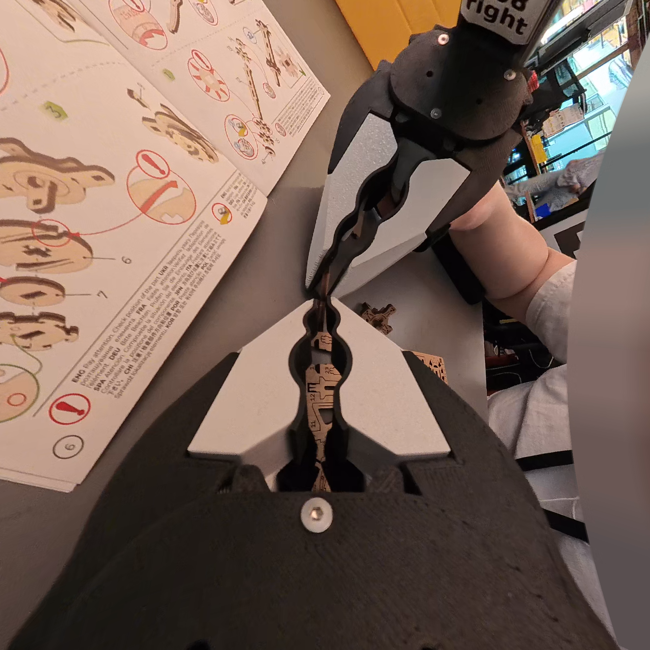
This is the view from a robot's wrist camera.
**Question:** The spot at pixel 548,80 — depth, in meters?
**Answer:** I'd say 1.601 meters.

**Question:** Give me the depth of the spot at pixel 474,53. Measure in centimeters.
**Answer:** It's about 14.6 centimeters away.

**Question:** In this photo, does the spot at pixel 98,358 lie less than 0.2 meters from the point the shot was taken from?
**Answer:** yes

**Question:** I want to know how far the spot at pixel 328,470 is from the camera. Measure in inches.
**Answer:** 5.6 inches.

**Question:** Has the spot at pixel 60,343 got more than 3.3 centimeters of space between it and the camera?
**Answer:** yes

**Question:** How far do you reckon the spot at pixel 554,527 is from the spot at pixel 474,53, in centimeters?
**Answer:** My estimate is 37.2 centimeters.

